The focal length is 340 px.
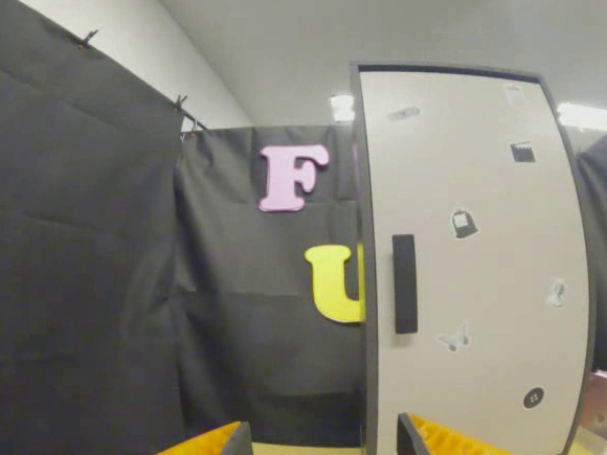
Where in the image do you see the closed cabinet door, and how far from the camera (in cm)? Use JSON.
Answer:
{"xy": [476, 285], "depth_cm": 42.6}

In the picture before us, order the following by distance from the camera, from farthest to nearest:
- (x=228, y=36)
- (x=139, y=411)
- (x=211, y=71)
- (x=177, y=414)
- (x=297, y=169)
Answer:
(x=211, y=71)
(x=228, y=36)
(x=297, y=169)
(x=177, y=414)
(x=139, y=411)

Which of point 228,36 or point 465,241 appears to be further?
point 228,36

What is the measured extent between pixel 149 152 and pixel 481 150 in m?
1.17

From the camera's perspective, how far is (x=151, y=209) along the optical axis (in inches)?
45.77

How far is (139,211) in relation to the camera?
1.10 m

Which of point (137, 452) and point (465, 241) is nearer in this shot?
point (465, 241)

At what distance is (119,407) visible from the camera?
0.77 metres

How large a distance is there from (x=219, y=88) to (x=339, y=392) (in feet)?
9.37

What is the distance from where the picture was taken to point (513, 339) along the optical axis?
1.278 feet

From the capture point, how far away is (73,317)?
0.74m

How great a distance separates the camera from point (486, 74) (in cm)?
52.7

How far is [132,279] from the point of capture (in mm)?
1000

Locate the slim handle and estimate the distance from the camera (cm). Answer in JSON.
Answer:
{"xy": [405, 282], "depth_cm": 42.1}

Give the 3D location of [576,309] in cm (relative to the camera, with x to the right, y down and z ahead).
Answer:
(42.2, 13.6, 37.7)

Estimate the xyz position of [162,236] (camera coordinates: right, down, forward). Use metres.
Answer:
(-0.536, 0.035, 1.194)

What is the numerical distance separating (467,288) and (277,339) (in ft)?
2.73

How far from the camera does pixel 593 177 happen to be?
1.13 meters

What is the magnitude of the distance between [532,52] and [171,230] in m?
2.81
